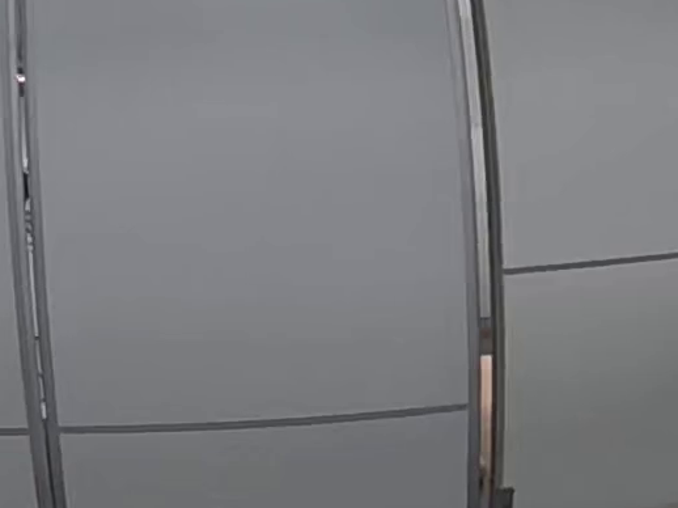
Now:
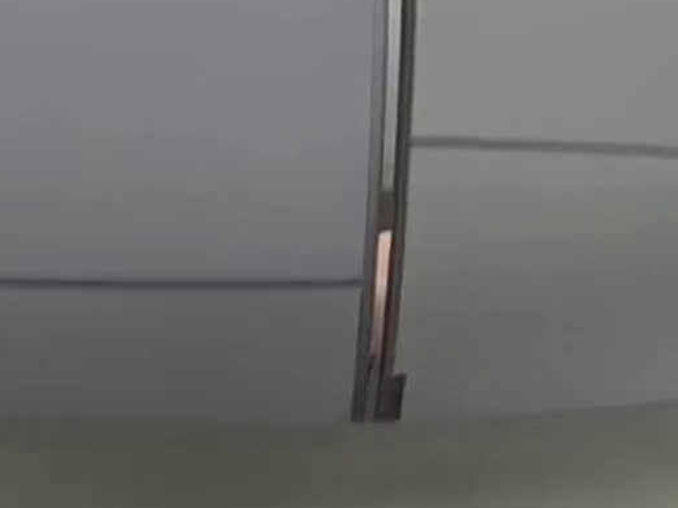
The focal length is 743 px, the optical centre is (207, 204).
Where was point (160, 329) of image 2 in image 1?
[286, 460]
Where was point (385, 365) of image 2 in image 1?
[494, 480]
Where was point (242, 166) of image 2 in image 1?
[352, 308]
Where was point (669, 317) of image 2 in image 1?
out of view
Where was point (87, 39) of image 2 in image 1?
[203, 205]
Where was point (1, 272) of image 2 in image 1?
[139, 418]
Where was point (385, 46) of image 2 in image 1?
[472, 185]
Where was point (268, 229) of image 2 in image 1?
[380, 363]
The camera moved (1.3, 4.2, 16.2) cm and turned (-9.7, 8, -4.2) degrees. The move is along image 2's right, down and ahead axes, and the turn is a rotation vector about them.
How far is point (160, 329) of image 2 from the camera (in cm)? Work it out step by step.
Same point in image 1: (286, 460)
Lens distortion: too large to triangulate
Estimated depth ~ 151.0 cm
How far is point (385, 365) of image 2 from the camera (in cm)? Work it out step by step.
Same point in image 1: (494, 480)
Lens distortion: too large to triangulate
Estimated depth ~ 156.5 cm
